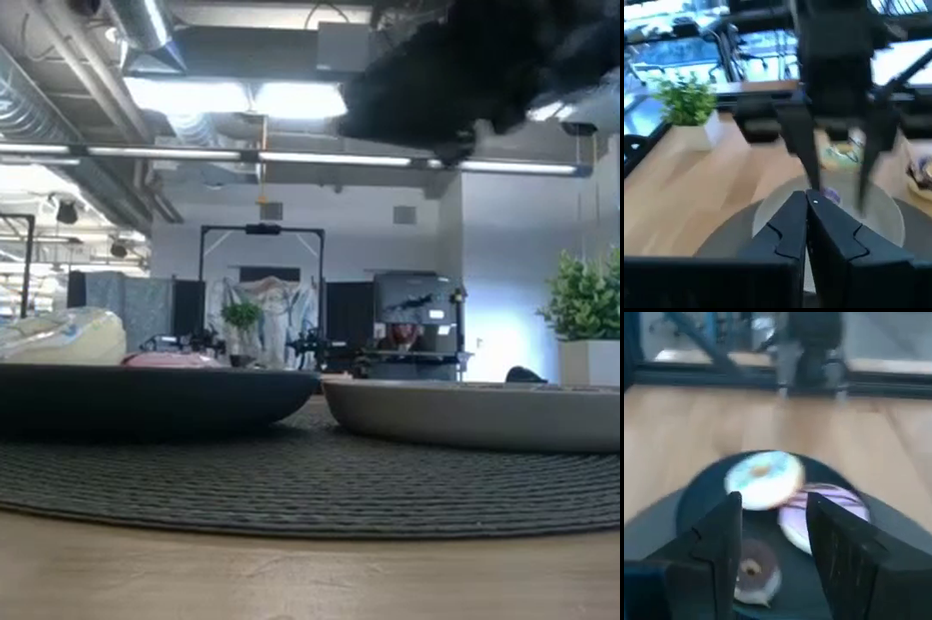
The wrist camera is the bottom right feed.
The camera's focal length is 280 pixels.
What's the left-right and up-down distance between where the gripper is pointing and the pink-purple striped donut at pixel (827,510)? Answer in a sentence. In the plane at right angles to the fingers, the tool must move to align with the pink-purple striped donut at pixel (827,510) by 0.6 inches right and 0.4 inches up.
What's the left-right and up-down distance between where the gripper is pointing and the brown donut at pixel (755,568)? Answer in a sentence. In the plane at right angles to the fingers, the tool must move to align with the brown donut at pixel (755,568) by 0.1 inches left and 4.2 inches down.
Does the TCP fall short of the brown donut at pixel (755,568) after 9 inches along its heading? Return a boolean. False
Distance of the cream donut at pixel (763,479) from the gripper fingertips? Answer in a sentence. The gap from the gripper tips to the cream donut at pixel (763,479) is around 6.5 inches.
